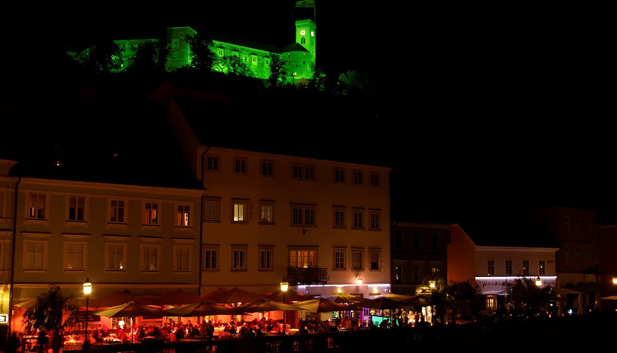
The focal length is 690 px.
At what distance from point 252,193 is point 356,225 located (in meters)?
8.76

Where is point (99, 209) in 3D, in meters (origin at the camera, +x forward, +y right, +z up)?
(38.06, -11.65, -1.85)

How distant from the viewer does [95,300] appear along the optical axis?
33.3 meters

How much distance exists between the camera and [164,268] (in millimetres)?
39779

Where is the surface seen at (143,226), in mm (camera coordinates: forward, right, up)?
(39343, -9508, -2850)

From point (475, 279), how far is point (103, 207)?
30684 millimetres

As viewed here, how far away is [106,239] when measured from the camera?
38.0m

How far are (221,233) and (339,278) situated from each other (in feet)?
30.8

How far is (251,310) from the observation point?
3278 cm

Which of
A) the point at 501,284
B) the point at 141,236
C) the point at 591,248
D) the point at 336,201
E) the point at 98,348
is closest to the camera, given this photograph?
the point at 98,348

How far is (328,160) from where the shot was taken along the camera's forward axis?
154ft

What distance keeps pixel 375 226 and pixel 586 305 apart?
26.6 metres

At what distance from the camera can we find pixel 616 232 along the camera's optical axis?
67.8 m

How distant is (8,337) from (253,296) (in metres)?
11.6

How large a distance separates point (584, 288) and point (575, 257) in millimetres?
10303

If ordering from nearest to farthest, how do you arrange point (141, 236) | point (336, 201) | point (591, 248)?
point (141, 236), point (336, 201), point (591, 248)

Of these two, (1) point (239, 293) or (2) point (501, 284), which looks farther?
(2) point (501, 284)

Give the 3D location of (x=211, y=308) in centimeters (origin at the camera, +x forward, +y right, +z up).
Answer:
(3161, -449, -611)

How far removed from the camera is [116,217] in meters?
38.7

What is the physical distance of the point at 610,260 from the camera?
68.1 m

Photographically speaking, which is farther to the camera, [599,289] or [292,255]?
[599,289]

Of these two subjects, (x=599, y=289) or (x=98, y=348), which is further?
(x=599, y=289)

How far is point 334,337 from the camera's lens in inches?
1289
